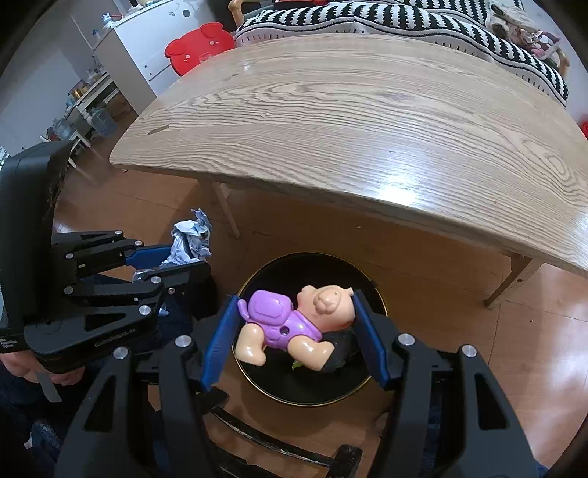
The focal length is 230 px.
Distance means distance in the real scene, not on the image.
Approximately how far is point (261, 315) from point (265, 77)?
37.9 centimetres

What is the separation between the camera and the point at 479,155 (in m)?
0.16

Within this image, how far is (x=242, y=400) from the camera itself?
1.613ft

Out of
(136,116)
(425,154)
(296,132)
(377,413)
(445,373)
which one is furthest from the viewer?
(136,116)

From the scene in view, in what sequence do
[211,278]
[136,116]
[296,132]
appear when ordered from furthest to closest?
1. [136,116]
2. [211,278]
3. [296,132]

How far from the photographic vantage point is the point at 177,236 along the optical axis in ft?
0.53

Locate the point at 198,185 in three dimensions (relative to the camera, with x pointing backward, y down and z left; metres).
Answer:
(-0.883, -0.236, 0.414)

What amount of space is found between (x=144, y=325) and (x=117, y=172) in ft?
5.88

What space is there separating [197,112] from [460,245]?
721mm

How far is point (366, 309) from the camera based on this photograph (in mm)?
94

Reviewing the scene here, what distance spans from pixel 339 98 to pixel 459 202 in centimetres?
18.6

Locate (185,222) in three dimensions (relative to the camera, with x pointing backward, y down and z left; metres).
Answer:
(-0.166, -0.015, 0.089)

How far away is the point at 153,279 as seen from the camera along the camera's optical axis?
0.402 ft

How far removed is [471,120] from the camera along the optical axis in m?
0.18

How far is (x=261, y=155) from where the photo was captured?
213 millimetres

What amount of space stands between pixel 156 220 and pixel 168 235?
14.4cm

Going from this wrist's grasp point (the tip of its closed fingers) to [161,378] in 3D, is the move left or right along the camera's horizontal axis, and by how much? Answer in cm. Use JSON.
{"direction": "left", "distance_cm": 4.2}

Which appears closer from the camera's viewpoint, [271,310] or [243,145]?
[271,310]

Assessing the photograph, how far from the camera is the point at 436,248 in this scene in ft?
1.80

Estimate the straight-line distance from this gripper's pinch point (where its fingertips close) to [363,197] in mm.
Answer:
95

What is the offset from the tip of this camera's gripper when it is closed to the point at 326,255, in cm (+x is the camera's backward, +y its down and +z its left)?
(-21.6, -1.4, -4.7)

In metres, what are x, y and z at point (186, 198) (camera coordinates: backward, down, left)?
(-0.869, -0.180, 0.463)

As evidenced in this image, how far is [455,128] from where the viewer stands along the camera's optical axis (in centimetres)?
17.7

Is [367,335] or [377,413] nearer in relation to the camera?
[367,335]

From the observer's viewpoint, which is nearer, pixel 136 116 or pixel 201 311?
pixel 201 311

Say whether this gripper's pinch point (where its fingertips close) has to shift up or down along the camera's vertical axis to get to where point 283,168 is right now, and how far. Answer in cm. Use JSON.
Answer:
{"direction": "up", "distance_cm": 10.2}

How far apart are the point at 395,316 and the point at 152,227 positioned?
0.98m
